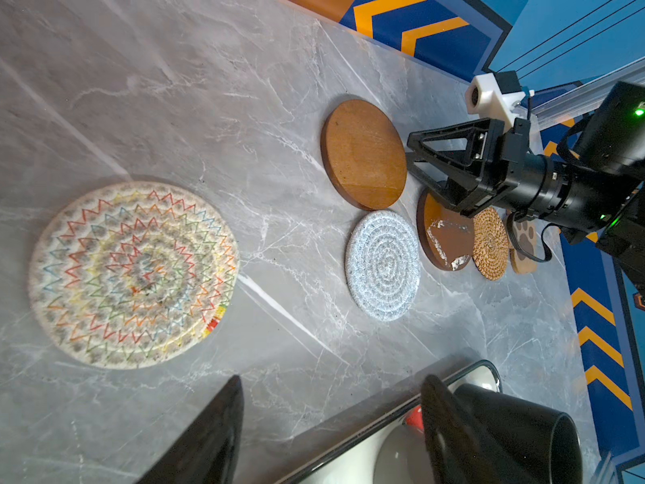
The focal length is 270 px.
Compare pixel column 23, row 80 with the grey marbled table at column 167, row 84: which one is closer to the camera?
Pixel column 23, row 80
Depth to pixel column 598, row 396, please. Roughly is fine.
59 centimeters
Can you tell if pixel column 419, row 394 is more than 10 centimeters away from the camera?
Yes
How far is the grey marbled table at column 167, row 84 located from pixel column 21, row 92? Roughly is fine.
7 centimeters
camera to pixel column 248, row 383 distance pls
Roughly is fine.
20 centimeters
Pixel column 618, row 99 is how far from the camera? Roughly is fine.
21 centimeters
